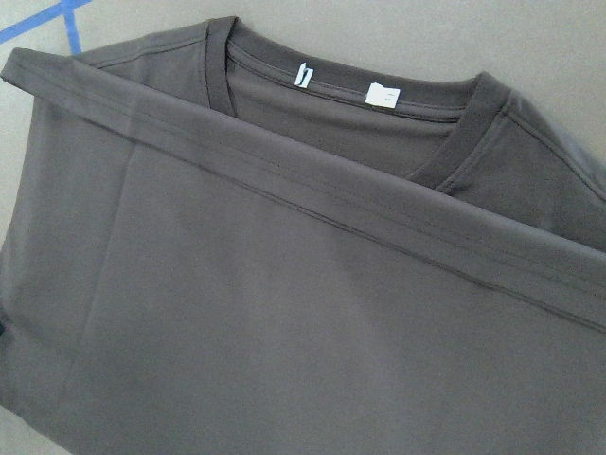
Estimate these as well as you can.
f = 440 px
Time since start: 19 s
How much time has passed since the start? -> 19 seconds have passed since the start.
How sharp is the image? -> Slightly soft and grainy
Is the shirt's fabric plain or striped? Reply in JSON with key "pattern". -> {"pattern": "plain"}
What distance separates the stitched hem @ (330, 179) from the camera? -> approximately 287 millimeters
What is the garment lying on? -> It is lying on a flat, pale beige-grey surface.
